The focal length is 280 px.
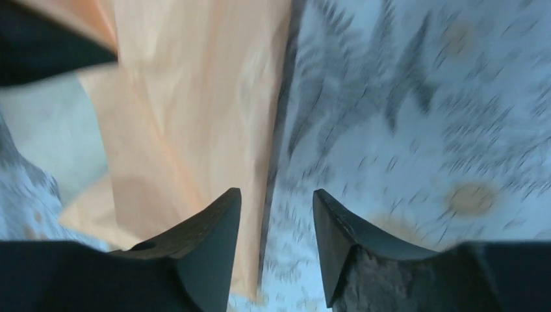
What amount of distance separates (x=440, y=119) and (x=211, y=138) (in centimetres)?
14.2

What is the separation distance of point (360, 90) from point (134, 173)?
0.19 meters

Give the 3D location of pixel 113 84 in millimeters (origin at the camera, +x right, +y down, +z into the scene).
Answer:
(-140, -64, 237)

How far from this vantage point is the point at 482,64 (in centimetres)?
13.1

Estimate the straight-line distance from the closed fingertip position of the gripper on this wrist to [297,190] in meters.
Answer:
0.04

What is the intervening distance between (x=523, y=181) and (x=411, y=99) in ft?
0.21

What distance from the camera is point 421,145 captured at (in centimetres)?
15.1

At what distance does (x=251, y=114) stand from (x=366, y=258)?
132 millimetres

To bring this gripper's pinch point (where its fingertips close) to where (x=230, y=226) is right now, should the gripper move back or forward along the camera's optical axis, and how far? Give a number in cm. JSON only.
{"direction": "back", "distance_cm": 3.1}

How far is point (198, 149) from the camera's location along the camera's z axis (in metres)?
0.20

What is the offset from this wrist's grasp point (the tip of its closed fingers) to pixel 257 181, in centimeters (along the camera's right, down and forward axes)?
(-1.4, -0.3, 4.7)

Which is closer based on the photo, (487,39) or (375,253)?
(375,253)

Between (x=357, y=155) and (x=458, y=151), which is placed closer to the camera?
(x=458, y=151)

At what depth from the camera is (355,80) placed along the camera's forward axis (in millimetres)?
159

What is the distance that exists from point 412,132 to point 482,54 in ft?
0.15

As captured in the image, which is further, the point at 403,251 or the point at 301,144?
the point at 301,144

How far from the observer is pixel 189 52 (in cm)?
18.6

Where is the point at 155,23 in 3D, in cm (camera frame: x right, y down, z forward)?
(-8.4, -9.2, 19.0)

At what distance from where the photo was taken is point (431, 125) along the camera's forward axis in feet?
0.48

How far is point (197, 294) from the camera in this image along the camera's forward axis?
0.07 m

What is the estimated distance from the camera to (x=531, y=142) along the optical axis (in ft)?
0.43

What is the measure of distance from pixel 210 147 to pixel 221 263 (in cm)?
11.3

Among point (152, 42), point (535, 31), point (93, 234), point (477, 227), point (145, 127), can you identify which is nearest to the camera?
point (535, 31)

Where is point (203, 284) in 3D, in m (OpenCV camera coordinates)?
(-0.021, 0.035, 0.078)

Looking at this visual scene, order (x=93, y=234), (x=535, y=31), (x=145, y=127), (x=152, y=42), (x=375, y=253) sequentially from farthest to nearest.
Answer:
(x=93, y=234)
(x=145, y=127)
(x=152, y=42)
(x=535, y=31)
(x=375, y=253)

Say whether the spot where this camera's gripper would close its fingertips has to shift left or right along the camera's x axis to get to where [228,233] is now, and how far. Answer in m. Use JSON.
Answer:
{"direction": "left", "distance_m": 0.019}

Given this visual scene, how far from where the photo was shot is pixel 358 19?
151 mm
